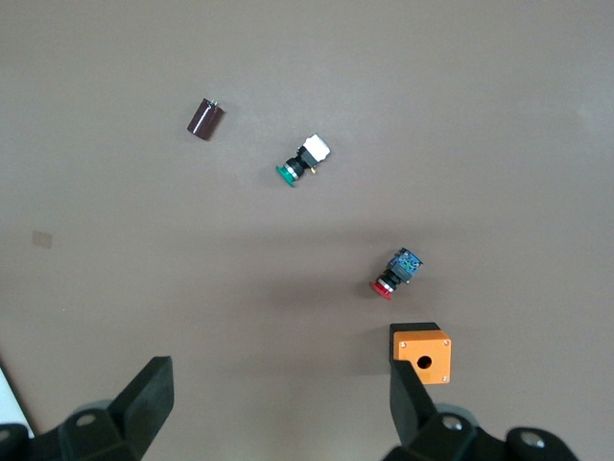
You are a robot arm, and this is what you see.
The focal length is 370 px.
(1) Left or right: where is the orange box located at column 421, row 350 relative to the jaws?
Solution: Right, judging by the image.
(2) Tool tip moves 17 cm along its heading. Still short of the orange box located at column 421, row 350 afterwards?
Solution: Yes
